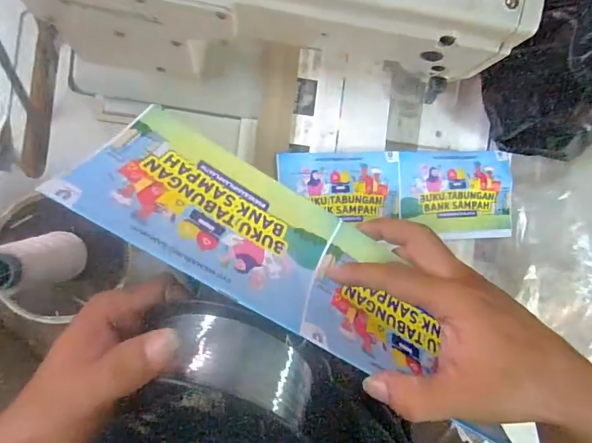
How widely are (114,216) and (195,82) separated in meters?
0.33

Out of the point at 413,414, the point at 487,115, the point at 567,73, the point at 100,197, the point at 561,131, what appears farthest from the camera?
the point at 487,115

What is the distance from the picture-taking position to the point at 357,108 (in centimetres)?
53.5

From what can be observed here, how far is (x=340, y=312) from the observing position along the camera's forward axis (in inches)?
10.57

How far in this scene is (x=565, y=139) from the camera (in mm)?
483

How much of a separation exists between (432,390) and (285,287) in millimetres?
101

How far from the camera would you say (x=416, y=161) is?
1.753 feet

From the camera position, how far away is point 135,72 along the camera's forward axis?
508 mm

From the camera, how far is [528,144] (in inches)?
19.95

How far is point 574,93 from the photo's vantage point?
1.382ft

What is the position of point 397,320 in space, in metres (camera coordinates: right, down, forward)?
(0.071, 0.069, 0.290)

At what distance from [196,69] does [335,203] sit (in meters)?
0.23

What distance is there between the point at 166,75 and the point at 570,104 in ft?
1.48

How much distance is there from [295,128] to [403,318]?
1.007 feet

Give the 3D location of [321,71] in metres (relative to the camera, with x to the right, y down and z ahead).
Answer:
(0.033, -0.189, 0.529)

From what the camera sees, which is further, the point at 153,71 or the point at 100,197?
the point at 153,71

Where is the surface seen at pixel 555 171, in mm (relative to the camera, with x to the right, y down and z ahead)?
(351, -67, 555)

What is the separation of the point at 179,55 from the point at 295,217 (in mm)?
304

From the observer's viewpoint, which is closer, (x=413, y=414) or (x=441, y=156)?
(x=413, y=414)

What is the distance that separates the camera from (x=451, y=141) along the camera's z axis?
1.774 ft

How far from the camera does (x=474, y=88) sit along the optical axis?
542 mm

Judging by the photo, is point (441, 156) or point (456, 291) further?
point (441, 156)

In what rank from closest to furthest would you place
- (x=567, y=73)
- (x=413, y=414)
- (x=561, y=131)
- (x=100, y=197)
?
(x=413, y=414) → (x=100, y=197) → (x=567, y=73) → (x=561, y=131)
